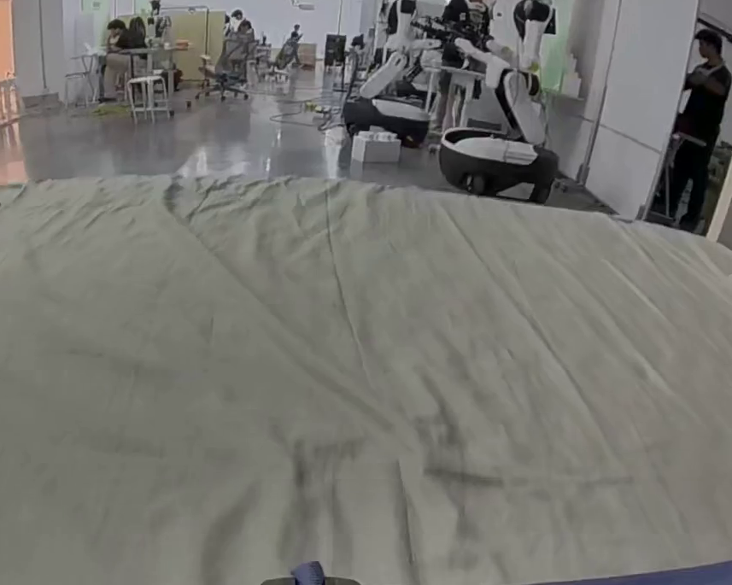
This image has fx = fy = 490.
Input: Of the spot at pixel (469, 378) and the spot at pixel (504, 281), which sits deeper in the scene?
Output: The spot at pixel (504, 281)
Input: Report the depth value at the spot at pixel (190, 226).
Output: 682 millimetres
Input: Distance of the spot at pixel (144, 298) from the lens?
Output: 488 millimetres
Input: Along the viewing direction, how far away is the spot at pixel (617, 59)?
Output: 2989 millimetres
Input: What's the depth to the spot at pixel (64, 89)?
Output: 5395 millimetres
